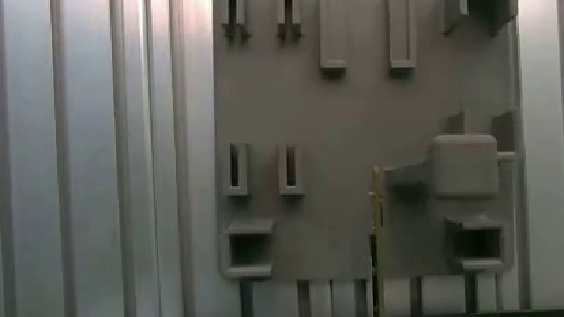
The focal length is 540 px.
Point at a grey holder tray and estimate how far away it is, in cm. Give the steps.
Location: (352, 71)
Edges: (217, 123), (514, 123)
Size in pixels = 514 - 217 = 297 px
True size ≈ 19.9 cm
Distance = focal length · true size / size in pixels = 540 · 19.9 / 297 = 36.2 cm
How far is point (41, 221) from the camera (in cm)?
36.3
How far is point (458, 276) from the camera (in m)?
0.39
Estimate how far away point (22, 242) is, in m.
0.36
